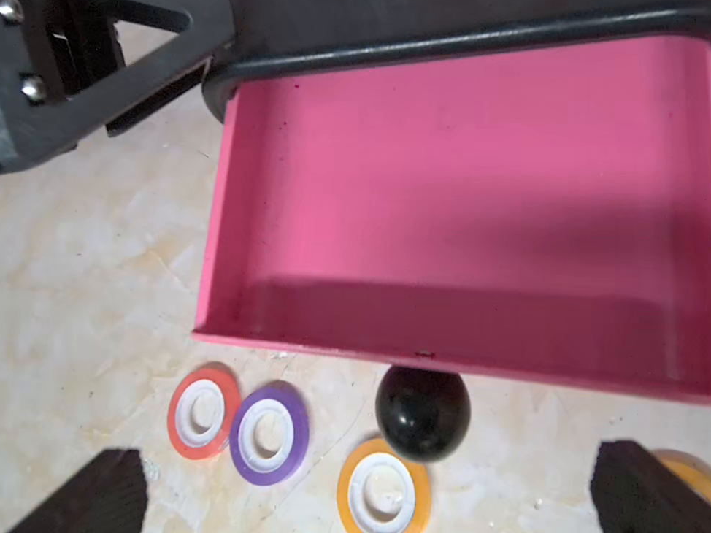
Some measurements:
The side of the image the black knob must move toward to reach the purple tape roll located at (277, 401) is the left.
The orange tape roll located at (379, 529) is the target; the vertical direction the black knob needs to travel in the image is down.
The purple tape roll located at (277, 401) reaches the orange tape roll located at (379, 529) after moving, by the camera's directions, 6.5 cm right, 5.2 cm down and 4.3 cm back.
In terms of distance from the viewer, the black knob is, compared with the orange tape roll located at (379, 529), closer.
